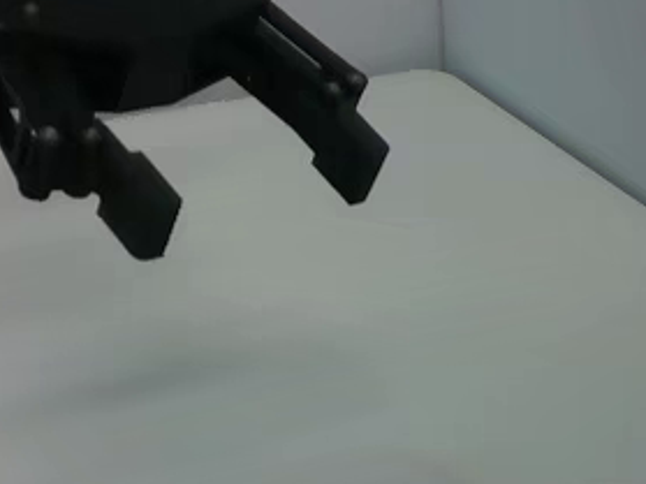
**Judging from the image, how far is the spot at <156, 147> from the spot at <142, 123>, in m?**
~0.039 m

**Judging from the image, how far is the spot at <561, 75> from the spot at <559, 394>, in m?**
~0.274 m

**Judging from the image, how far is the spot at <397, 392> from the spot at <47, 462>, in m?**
~0.139 m

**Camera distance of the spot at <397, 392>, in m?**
~0.568 m

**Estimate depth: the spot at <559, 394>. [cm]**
~55.9 cm

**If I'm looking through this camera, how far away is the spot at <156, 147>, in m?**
~0.828 m

